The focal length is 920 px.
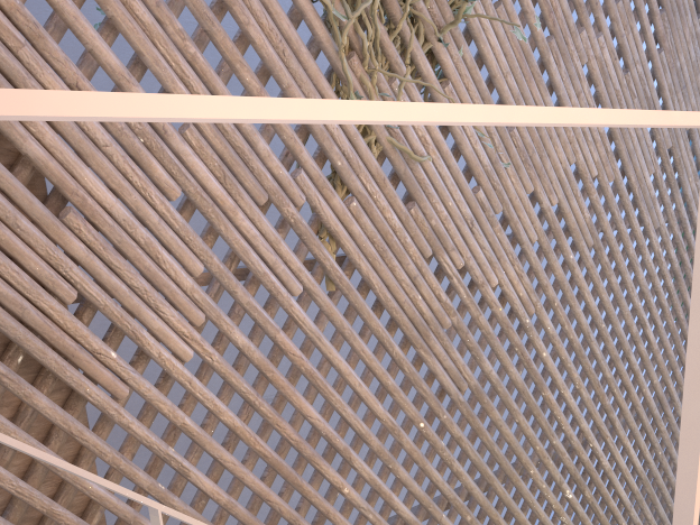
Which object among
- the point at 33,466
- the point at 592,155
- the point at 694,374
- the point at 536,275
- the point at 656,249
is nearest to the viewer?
the point at 694,374

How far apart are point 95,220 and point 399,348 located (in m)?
0.97

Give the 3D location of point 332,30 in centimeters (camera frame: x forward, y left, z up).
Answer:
(243, 4, 49)

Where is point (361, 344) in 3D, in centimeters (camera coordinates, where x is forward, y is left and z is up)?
(245, -3, -20)

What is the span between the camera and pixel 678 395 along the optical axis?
418 centimetres

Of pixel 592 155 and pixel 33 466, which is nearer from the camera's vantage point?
pixel 33 466

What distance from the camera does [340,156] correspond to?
2.39m

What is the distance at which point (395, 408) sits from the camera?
2656 millimetres

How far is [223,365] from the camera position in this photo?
210 cm

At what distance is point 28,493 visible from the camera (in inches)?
67.7

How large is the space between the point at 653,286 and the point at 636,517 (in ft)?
3.08

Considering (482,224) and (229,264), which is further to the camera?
(482,224)

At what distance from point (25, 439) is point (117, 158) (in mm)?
555

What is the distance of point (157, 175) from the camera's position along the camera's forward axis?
1994mm

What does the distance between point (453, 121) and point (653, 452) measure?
3.88 metres

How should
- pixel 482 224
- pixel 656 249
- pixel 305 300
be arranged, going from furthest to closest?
pixel 656 249 → pixel 482 224 → pixel 305 300

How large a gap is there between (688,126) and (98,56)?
1466 millimetres

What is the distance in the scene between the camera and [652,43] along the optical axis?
3612 mm

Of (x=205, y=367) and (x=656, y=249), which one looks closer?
(x=205, y=367)

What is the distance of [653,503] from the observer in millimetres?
3968

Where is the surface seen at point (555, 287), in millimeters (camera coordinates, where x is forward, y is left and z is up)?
(3318, -704, -85)

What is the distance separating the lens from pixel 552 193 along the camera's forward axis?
3.14m

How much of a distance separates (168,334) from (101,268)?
195 millimetres
